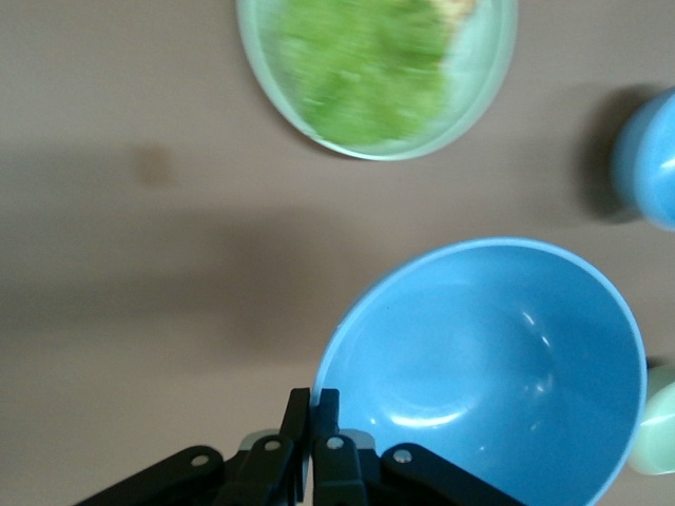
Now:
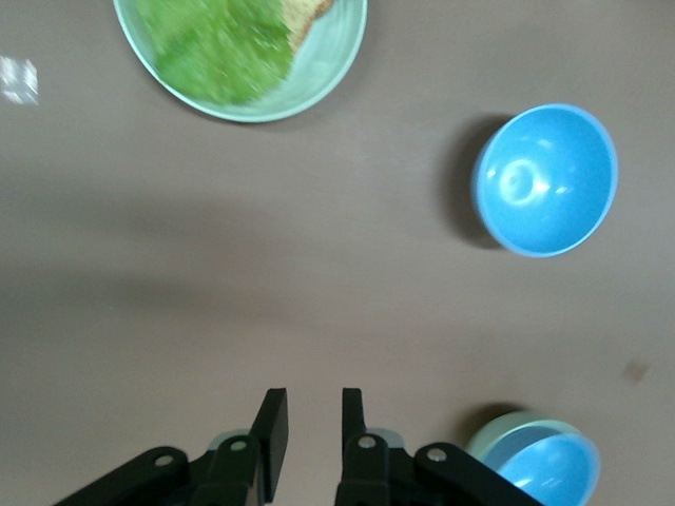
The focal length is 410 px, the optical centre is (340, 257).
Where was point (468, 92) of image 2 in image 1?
[602, 69]
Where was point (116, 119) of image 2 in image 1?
[257, 180]
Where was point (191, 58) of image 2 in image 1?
[346, 105]
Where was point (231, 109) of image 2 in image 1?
[383, 146]
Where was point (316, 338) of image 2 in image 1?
hidden
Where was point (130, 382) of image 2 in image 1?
hidden
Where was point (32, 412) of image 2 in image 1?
hidden
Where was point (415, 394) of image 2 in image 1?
hidden
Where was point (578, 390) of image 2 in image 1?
out of view
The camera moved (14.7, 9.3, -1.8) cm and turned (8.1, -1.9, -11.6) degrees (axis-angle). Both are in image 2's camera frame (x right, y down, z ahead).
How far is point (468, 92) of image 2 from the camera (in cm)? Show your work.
Same point in image 1: (602, 69)
Lens distortion: small
Corrected for the turn = (602, 69) rotated by (-8.1, 1.9, 11.6) degrees = (636, 187)
Shift in x = 636 - 468 = 168 px
Pixels from centre = 636 - 340 = 296 px
Depth = (focal length * move right - pixels from centre * move ahead) / shift = (410 * 14.7 - 296 * (-1.8)) / 168 = (6027 - (-532.8)) / 168 = 6559.8 / 168 = 39.0 cm
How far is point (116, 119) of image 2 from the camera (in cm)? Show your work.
Same point in image 1: (257, 180)
Lens distortion: small
Corrected for the turn = (257, 180) rotated by (-8.1, 1.9, 11.6) degrees = (283, 225)
Shift in x = 283 - 116 = 167 px
Pixels from centre = 283 - 340 = -57 px
Depth = (focal length * move right - pixels from centre * move ahead) / shift = (410 * 14.7 - (-57) * (-1.8)) / 167 = (6027 - 102.6) / 167 = 5924.4 / 167 = 35.5 cm
